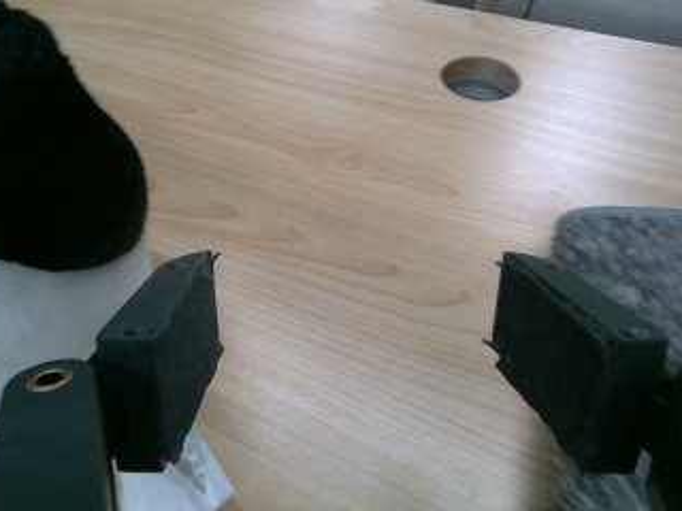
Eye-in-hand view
### How far back from the lens is the point at column 476, row 488? Round it.
Approximately 0.16 meters

### Determine the distance from the point at column 561, row 226 to the point at column 621, row 422. Round it.
Approximately 0.14 meters

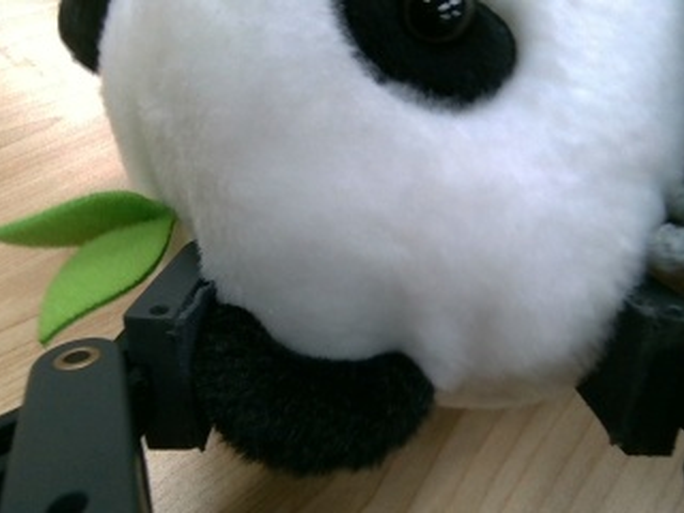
### How far back from the lens is the point at column 242, row 120? Round it.
Approximately 0.06 meters

### Determine the distance from the point at column 182, row 332 to the point at column 24, row 20. Round it.
Approximately 0.21 meters

